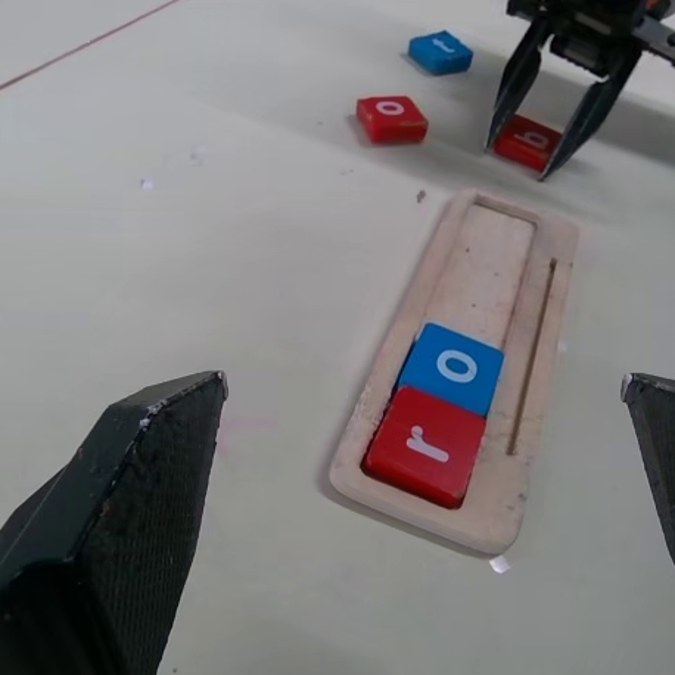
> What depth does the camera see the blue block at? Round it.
14 in
